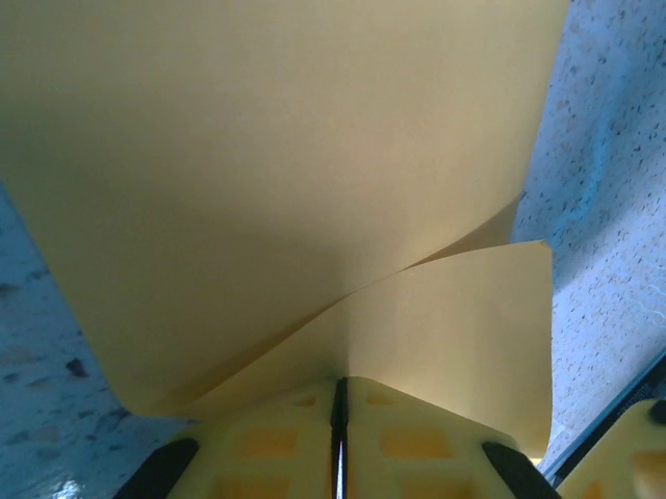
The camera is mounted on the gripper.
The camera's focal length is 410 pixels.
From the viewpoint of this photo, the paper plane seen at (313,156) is 0.06 meters away.
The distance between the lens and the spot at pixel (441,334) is 0.11 meters.
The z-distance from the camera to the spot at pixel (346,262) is 0.08 meters.
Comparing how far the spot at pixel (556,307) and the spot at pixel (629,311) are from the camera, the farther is the spot at pixel (629,311).
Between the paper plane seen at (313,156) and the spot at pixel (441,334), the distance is 0.07 meters.
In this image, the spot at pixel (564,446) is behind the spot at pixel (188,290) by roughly 0.21 meters.
